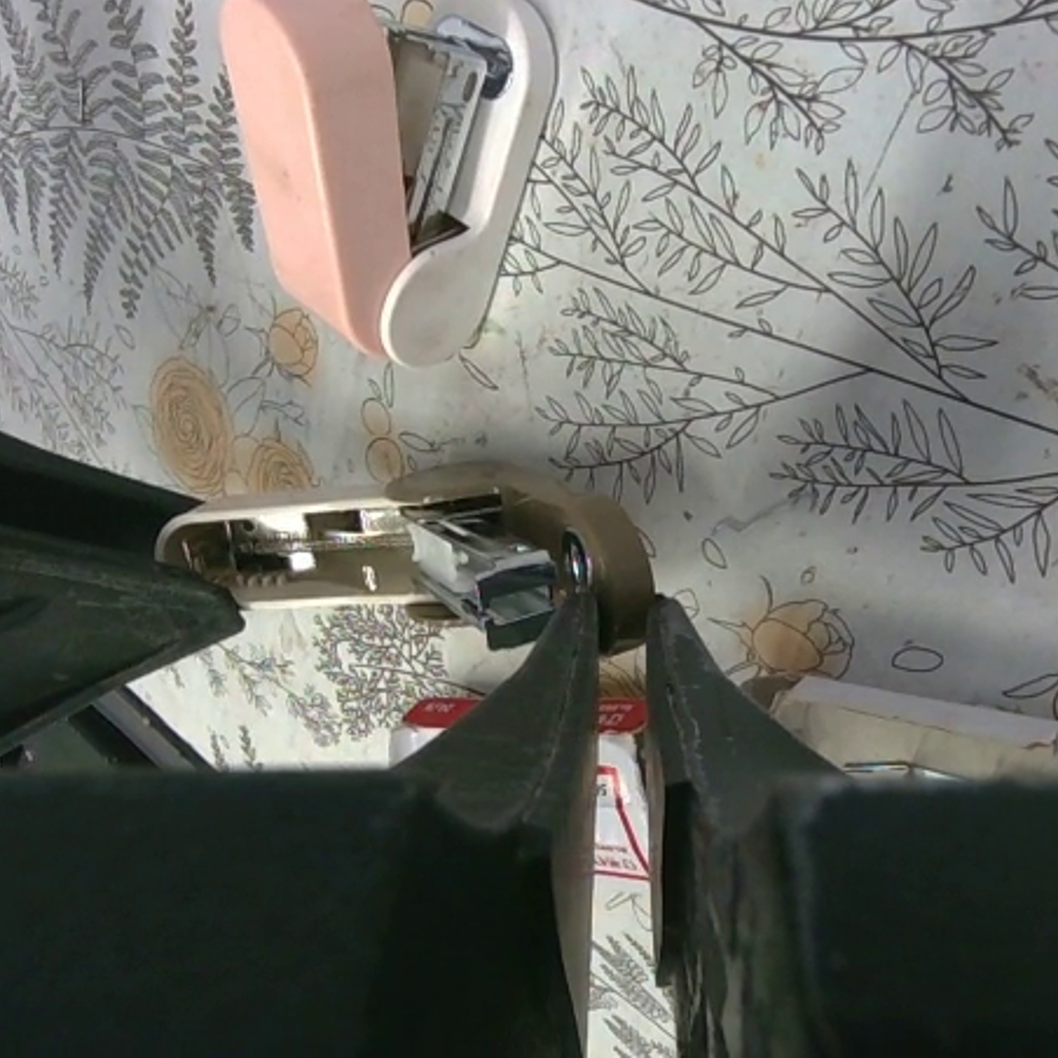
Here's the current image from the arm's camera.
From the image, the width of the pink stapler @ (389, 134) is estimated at 4.7 centimetres.
